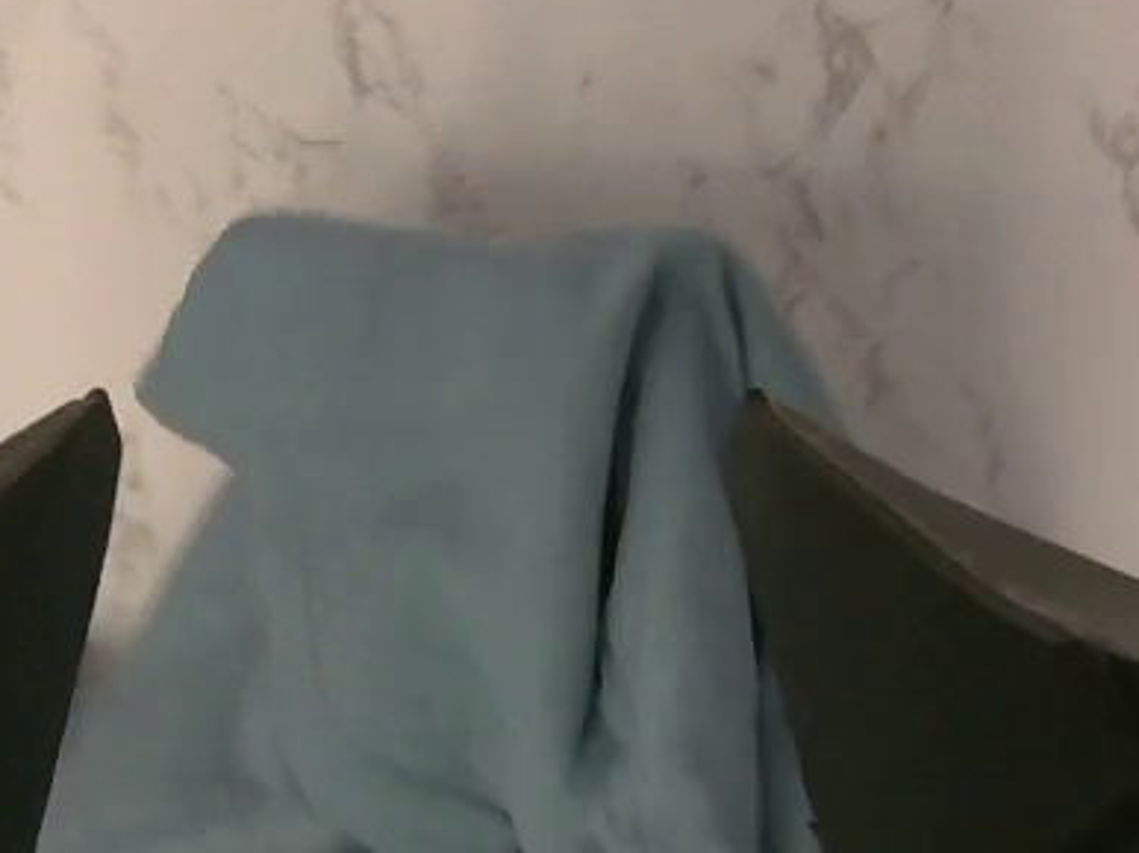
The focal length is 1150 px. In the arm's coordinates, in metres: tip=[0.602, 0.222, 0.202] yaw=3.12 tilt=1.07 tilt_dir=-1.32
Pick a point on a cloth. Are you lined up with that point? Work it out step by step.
Cloth: pixel (437, 713)
Where the gripper would land if it went straight down: (668, 429)
Offset right in the image ≈ -0.064 m
Offset up in the image ≈ -0.070 m
Image right, in the arm's axes = (cos(yaw), sin(yaw)) = (cos(3.12), sin(3.12)) = (-1.000, 0.022)
Image up, in the arm's axes = (-sin(yaw), cos(yaw)) = (-0.022, -1.000)
Move = offset right × image right + offset up × image up = -0.064 × (-1.000, 0.022) + (-0.070) × (-0.022, -1.000) = (0.066, 0.069) m
Goal = tip + move = (0.602, 0.222) + (0.066, 0.069) = (0.668, 0.291) m
Distance to move = √(0.066² + 0.069²) = 0.095 m
Lined up (within 0.02 m)? 0.095 ≥ 0.02, so no
